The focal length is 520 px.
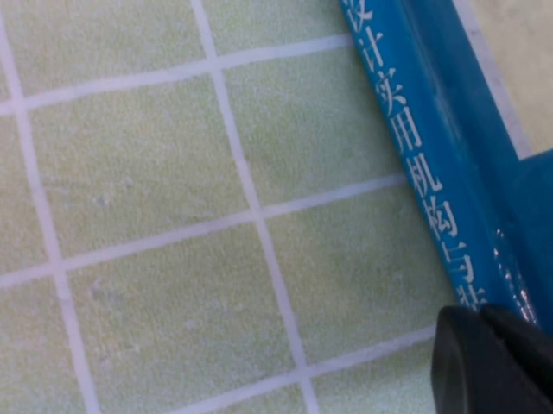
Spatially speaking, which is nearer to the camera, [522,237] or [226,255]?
[522,237]

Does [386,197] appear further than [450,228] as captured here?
Yes

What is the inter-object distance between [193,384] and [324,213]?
0.052m

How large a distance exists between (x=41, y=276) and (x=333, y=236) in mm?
69

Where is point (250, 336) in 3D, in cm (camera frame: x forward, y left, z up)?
(12.4, 0.5, -2.9)

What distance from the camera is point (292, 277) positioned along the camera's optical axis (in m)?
0.128

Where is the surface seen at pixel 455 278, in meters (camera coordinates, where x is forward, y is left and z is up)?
(0.119, -0.041, -0.015)

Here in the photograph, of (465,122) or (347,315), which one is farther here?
(347,315)

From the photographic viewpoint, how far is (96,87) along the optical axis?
0.417 ft

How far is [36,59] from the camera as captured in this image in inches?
4.97

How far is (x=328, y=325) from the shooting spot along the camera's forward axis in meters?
0.128

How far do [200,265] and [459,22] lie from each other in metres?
0.077

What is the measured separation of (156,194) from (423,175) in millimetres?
63

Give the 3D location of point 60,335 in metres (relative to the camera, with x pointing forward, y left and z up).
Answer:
(0.118, 0.048, -0.027)

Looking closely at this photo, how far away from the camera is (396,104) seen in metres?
0.122

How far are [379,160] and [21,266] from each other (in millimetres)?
91

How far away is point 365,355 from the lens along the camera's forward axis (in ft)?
0.420

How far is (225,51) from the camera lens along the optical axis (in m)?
0.134

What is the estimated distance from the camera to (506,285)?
0.104 m

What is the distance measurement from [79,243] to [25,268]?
0.013 meters

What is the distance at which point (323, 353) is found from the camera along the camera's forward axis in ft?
0.414
